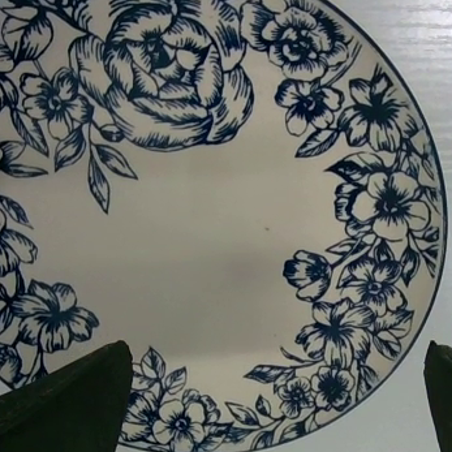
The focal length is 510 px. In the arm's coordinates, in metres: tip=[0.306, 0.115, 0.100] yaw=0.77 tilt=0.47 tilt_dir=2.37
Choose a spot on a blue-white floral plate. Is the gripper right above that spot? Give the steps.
Blue-white floral plate: at (185, 168)
Spot straight below the gripper: (285, 259)
Error right in the image ≈ -0.040 m
Error up in the image ≈ 0.040 m
Image right, in the arm's axes = (cos(yaw), sin(yaw)) = (cos(0.77), sin(0.77)) = (0.718, 0.696)
Image up, in the arm's axes = (-sin(yaw), cos(yaw)) = (-0.696, 0.718)
Move = error right · image right + error up · image up = -0.040 · (0.718, 0.696) + 0.040 · (-0.696, 0.718) = (-0.057, 0.001) m
Target = tip + move = (0.306, 0.115) + (-0.057, 0.001) = (0.249, 0.116) m
Length of the move = √((-0.057)² + 0.001²) = 0.057 m
Lined up (within 0.02 m)? 0.057 ≥ 0.02, so no
